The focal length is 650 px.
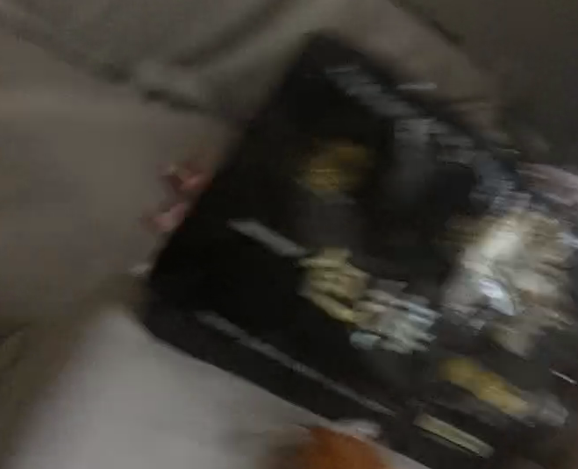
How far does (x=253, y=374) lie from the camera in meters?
0.32

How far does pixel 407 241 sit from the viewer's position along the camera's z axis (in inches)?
12.93

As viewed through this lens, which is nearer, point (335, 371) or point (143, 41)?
point (335, 371)

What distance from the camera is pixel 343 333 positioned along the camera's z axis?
1.075ft

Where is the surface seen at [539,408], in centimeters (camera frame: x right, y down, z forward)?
(15.4, 9.9, 36.8)

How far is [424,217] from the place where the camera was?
328mm

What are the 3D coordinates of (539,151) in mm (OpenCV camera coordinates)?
(379, -139, 947)

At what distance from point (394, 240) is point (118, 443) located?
16.7 cm

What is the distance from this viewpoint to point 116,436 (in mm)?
241

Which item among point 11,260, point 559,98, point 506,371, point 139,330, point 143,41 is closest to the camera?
point 139,330

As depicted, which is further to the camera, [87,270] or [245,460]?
[87,270]

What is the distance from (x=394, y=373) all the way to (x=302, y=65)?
163 millimetres

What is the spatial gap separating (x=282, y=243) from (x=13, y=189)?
0.25 m

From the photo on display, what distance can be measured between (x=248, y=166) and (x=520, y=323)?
0.580ft

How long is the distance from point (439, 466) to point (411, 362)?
7.3 centimetres

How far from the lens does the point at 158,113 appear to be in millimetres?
737

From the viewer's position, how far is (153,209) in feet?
1.80

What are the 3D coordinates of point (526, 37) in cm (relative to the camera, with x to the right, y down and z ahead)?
(42.7, -37.1, 110.1)

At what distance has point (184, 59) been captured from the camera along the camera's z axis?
885 mm

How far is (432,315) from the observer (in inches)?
13.32

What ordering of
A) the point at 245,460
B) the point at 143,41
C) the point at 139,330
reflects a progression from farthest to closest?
1. the point at 143,41
2. the point at 139,330
3. the point at 245,460

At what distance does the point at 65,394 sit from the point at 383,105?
0.20 meters

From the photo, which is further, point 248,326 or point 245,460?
point 248,326
